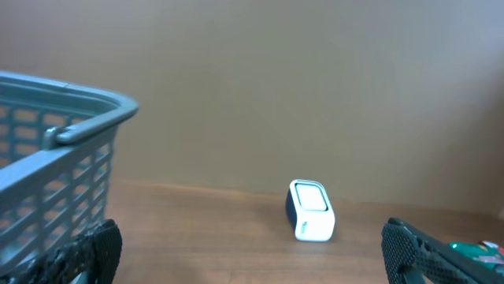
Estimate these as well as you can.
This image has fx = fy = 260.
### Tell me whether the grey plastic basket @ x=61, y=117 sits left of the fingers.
Yes.

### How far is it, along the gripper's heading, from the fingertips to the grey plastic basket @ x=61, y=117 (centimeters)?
23.3cm.

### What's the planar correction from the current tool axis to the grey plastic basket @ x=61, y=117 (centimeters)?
Left: 24.4cm and down: 4.2cm.

